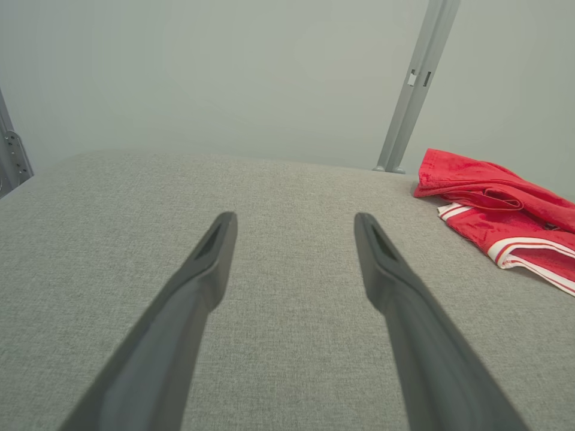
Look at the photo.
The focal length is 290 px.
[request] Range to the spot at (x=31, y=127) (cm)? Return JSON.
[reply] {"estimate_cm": 70}
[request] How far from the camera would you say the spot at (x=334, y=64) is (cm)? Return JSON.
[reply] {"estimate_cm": 67}
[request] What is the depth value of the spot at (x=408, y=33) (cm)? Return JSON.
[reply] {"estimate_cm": 64}
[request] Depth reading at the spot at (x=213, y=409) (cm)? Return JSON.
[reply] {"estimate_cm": 18}
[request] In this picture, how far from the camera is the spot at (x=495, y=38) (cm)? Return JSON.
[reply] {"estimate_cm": 65}
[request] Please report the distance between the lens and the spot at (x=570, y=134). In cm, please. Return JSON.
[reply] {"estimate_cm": 79}
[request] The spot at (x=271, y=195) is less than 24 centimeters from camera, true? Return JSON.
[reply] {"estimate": false}
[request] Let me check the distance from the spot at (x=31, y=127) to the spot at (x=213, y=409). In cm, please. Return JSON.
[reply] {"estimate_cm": 87}
